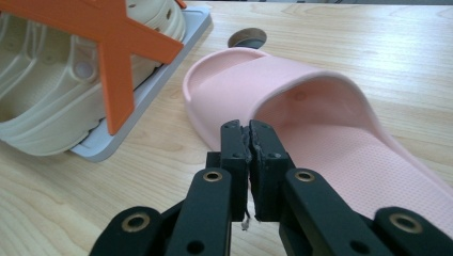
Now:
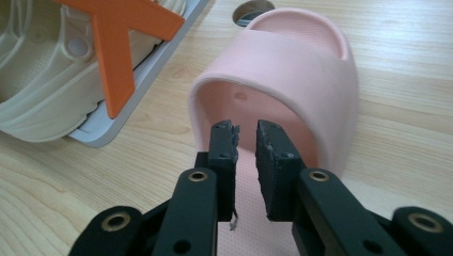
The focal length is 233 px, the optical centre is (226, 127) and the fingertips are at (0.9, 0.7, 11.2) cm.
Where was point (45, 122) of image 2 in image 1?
[50, 137]
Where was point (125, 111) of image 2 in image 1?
[124, 128]
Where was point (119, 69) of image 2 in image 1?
[120, 89]
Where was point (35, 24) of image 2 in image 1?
[47, 47]
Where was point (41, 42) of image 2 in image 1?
[51, 63]
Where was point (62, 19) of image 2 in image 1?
[72, 45]
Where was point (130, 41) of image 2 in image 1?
[132, 64]
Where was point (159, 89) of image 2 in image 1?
[157, 108]
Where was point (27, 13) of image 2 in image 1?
[41, 38]
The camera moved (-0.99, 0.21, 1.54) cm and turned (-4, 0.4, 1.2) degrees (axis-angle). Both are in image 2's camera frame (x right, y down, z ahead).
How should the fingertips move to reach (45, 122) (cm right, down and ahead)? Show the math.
Match in image 1: (50, 137)
Lens distortion: small
Without the rotation = (50, 137) rotated by (4, -0.4, -1.2) degrees = (48, 124)
Disparity in x = 48 − 45 = 3 px, too small to triangulate
Depth ≈ 20.6 cm
Right of the camera = (x − centre x) × depth / focal length = (45 − 226) × 20.6 / 233 = -16.0 cm
Down from the camera = (y − centre y) × depth / focal length = (122 − 127) × 20.6 / 233 = -0.4 cm
From the fingertips = (right, down, depth) − fingertips = (-16.0, -0.4, 20.6) − (0.9, 0.7, 11.2) = (-16.9, -1.1, 9.4) cm
Would closing now pinch that exact spot? no
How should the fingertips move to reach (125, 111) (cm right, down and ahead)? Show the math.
Match in image 1: (124, 128)
Lens distortion: small
Without the rotation = (124, 128) rotated by (4, -0.4, -1.2) degrees = (122, 114)
Disparity in x = 122 − 125 = -3 px, too small to triangulate
Depth ≈ 23.1 cm
Right of the camera = (x − centre x) × depth / focal length = (125 − 226) × 23.1 / 233 = -10.0 cm
Down from the camera = (y − centre y) × depth / focal length = (111 − 127) × 23.1 / 233 = -1.6 cm
From the fingertips = (right, down, depth) − fingertips = (-10.0, -1.6, 23.1) − (0.9, 0.7, 11.2) = (-10.9, -2.3, 11.9) cm
Would closing now pinch that exact spot? no
